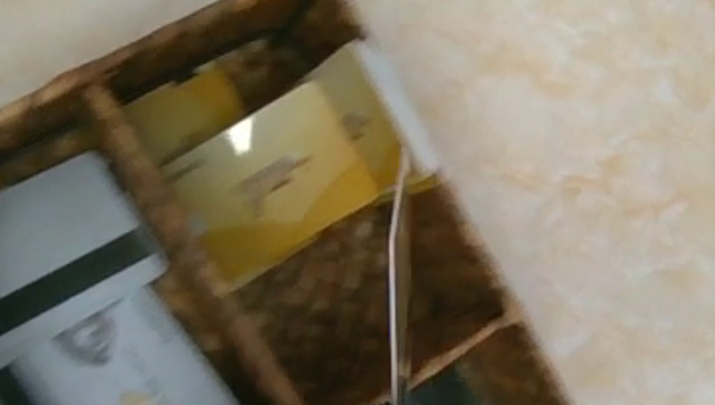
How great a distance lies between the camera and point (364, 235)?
15.79 inches

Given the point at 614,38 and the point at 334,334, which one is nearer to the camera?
the point at 334,334

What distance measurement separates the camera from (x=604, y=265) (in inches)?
17.49

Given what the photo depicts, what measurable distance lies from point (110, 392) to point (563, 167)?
0.246m

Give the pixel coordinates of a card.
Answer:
(398, 296)

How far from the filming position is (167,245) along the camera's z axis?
1.133ft

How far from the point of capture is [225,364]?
356 millimetres

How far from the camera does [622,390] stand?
0.439 metres

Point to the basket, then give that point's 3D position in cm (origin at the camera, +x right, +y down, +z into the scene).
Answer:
(70, 88), at (-9.3, -3.6, 29.3)

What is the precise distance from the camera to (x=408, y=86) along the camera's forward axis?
0.419 meters

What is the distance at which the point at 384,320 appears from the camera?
15.69 inches

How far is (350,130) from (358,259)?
7.5cm

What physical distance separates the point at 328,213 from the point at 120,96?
0.092 meters

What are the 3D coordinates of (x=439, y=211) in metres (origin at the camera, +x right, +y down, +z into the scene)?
(0.033, 0.004, 0.342)

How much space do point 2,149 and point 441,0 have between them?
0.708 feet

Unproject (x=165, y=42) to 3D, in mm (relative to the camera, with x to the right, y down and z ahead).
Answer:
(-66, -55, 312)

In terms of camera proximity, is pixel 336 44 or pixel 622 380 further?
pixel 622 380

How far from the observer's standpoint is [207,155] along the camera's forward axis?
0.357 metres

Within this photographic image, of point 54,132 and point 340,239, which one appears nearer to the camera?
point 54,132
